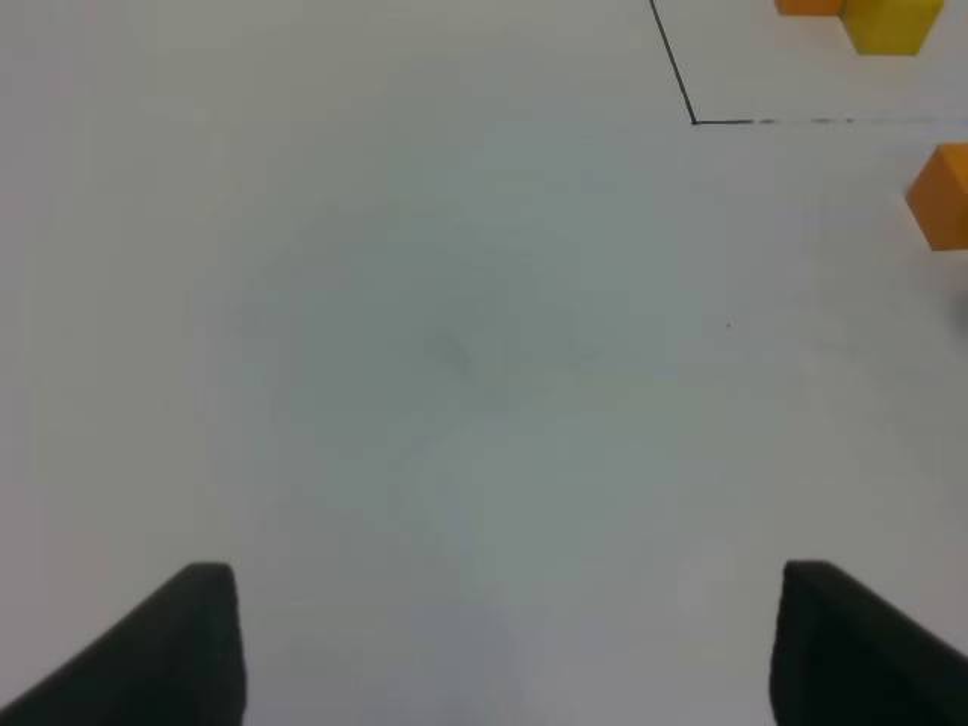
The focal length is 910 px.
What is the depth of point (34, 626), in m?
0.326
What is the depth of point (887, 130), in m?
0.522
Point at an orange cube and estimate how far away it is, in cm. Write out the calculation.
Position in the image: (941, 195)
Endpoints: (936, 147), (936, 250)
Size in the image = 250 − 147 = 103 px
Physical size ≈ 5.1 cm
Depth = focal length × physical size ÷ size in the image = 910 × 5.1 ÷ 103 = 45.1 cm
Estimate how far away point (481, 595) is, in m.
0.347
